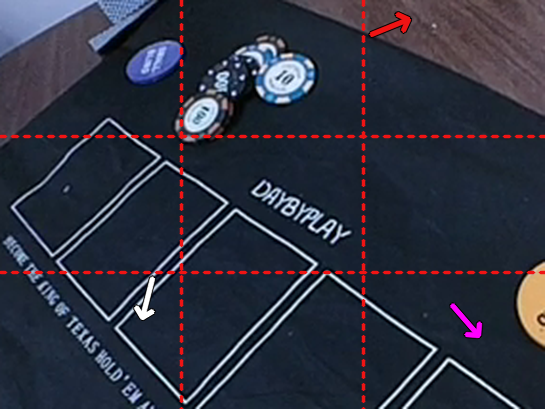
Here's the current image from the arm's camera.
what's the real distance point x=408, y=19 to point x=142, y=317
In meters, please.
0.270
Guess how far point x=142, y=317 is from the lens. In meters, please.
0.343
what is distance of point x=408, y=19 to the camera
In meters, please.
0.441
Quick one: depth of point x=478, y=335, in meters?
0.273
